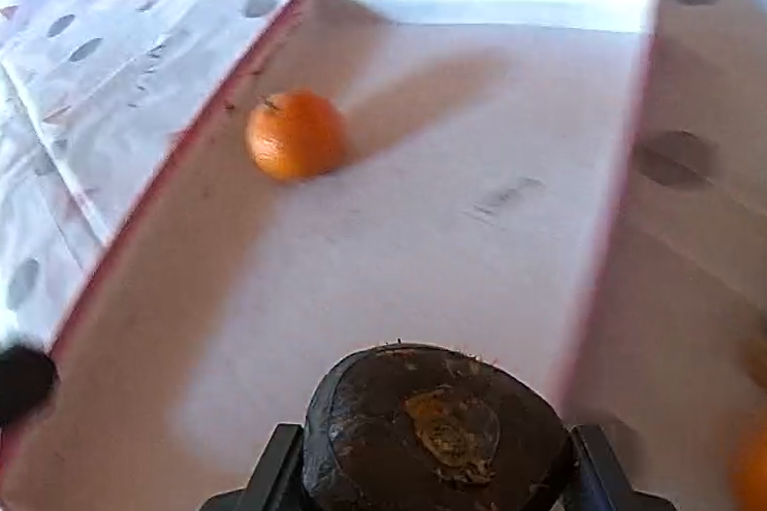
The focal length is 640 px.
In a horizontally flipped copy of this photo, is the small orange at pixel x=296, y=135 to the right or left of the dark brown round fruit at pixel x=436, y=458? Right.
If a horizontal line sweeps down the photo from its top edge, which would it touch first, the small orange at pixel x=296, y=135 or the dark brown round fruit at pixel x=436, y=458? The small orange.
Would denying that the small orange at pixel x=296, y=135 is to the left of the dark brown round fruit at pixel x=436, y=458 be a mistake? Yes.
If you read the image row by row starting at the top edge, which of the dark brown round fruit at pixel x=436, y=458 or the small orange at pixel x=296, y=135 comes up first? The small orange.
